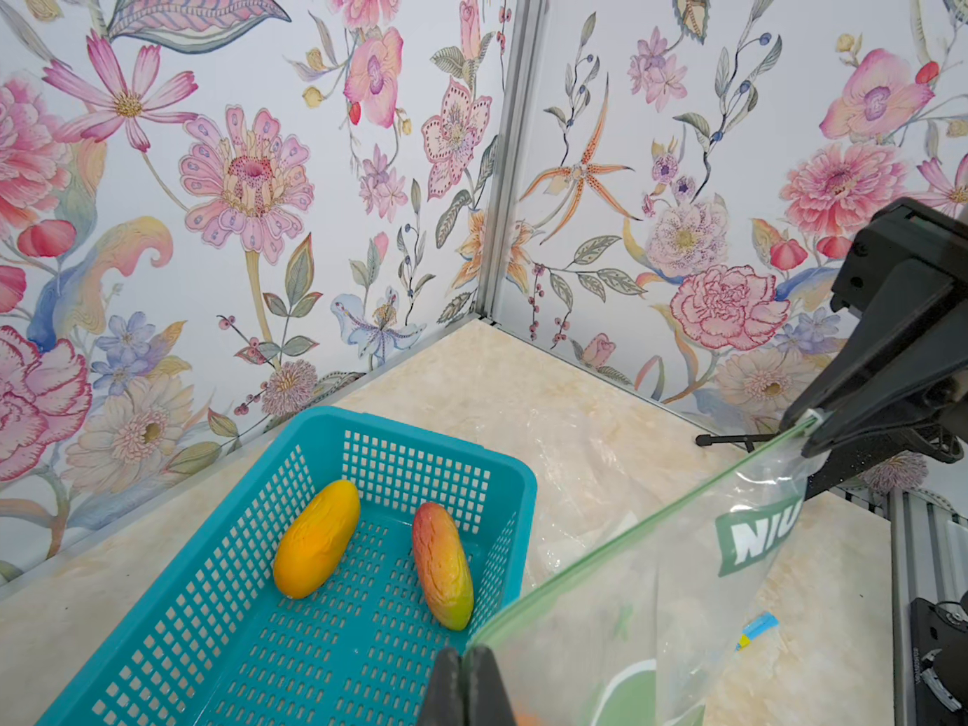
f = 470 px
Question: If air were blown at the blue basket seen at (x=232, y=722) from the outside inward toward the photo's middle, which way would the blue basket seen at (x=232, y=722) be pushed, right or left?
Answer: right

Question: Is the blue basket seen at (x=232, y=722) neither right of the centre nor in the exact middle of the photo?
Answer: yes

